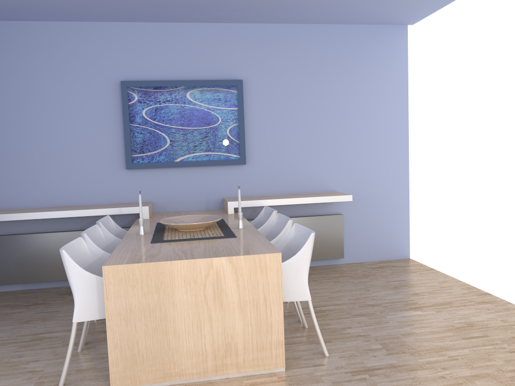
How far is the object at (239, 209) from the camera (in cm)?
352.2
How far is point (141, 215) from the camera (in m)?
3.377
